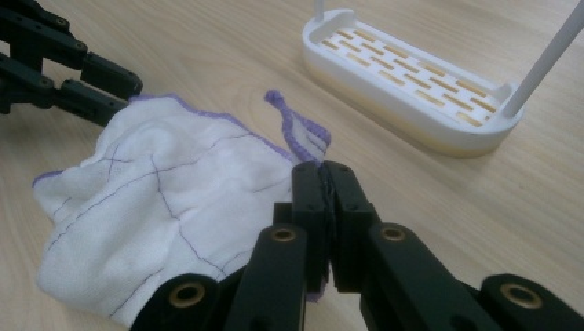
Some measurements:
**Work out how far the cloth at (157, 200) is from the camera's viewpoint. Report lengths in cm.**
14.0

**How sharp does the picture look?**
Slightly soft and hazy.

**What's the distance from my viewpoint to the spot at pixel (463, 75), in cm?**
21.4

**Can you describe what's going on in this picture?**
Black gripper fingers in the foreground are at a white cloth with purple edging and stitching, lying on a light wood-look surface. Another black mechanical gripper reaches in from the upper left and touches the cloth's edge. At the upper right stands a white holder with a slotted base and upright supports.

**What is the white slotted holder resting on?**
It is resting on the light wood-look surface.

